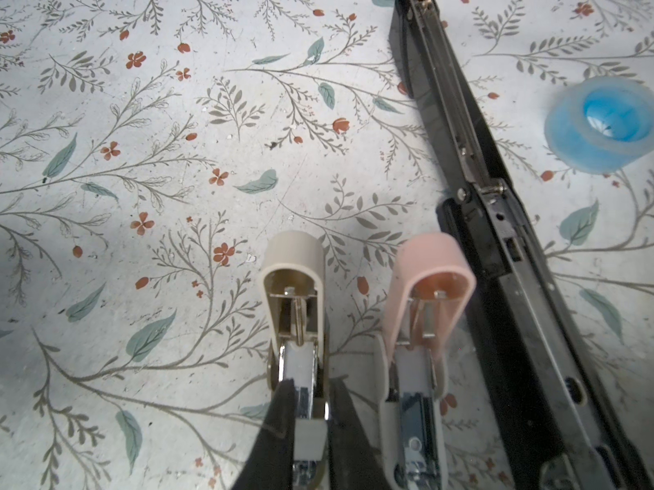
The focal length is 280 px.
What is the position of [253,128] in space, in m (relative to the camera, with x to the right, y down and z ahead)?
(-0.052, -0.076, 0.187)

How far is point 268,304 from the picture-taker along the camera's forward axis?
0.322 ft

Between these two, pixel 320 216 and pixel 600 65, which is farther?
pixel 600 65

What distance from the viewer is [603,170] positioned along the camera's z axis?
168 millimetres

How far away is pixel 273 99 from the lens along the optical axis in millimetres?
194

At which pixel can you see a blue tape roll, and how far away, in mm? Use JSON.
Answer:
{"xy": [605, 123], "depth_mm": 175}

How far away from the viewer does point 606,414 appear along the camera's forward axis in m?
0.11

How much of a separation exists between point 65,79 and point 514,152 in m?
0.33

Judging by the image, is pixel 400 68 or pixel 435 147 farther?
pixel 400 68

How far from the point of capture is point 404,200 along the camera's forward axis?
0.558ft

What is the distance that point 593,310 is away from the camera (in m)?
0.15

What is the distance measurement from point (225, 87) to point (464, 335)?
0.22m

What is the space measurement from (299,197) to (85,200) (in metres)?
0.14

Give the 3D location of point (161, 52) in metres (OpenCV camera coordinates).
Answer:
(-0.133, -0.145, 0.210)

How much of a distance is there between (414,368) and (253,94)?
0.19 m

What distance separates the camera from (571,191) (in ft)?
0.56

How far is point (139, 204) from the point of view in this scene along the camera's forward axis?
0.564 ft

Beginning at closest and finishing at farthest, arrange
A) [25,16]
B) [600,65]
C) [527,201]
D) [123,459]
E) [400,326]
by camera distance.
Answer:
[400,326] → [123,459] → [527,201] → [600,65] → [25,16]

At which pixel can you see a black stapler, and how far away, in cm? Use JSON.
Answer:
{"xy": [487, 203], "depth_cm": 13.9}
